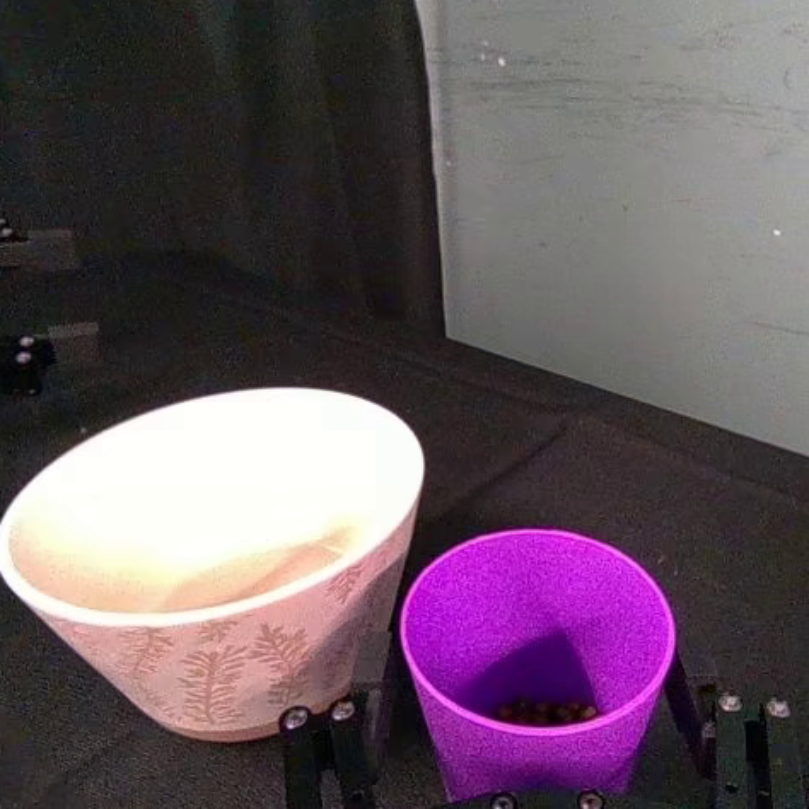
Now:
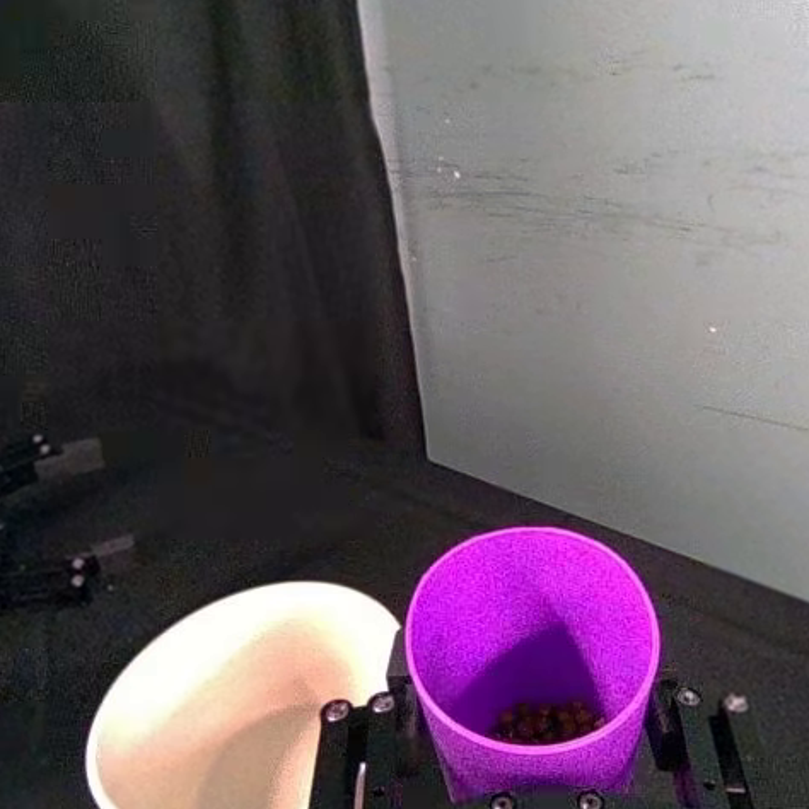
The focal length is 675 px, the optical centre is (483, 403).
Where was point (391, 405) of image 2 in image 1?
[414, 321]
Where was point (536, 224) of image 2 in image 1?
[585, 115]
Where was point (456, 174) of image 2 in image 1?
[500, 62]
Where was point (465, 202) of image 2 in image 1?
[507, 94]
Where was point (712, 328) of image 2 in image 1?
[776, 230]
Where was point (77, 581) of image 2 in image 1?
[22, 357]
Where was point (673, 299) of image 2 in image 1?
[733, 197]
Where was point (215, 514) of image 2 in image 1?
[213, 376]
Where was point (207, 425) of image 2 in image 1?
[214, 302]
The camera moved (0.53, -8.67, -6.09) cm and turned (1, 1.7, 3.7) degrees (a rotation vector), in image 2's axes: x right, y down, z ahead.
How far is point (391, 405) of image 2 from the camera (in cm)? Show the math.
In image 1: (414, 321)
Lens distortion: small
With the camera's turn undone = (414, 321) rotated by (-1, -1.7, -3.7) degrees = (389, 338)
Shift in y = 338 - 405 = -67 px
Pixels from centre = 338 - 403 = -65 px
Depth = (focal length · move down - pixels from centre · move ahead) / shift = (675 · (-8.67) - (-65) · (-6.09)) / (-67) = (-5852.25 - 395.85) / (-67) = -6248.1 / (-67) = 93.3 cm
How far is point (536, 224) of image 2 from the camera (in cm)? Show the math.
In image 1: (585, 115)
Lens distortion: small
With the camera's turn undone = (585, 115) rotated by (-1, -1.7, -3.7) degrees = (546, 125)
Shift in y = 125 - 224 = -99 px
Pixels from centre = 125 - 403 = -278 px
Depth = (focal length · move down - pixels from centre · move ahead) / shift = (675 · (-8.67) - (-278) · (-6.09)) / (-99) = (-5852.25 - 1693.02) / (-99) = -7545.27 / (-99) = 76.2 cm
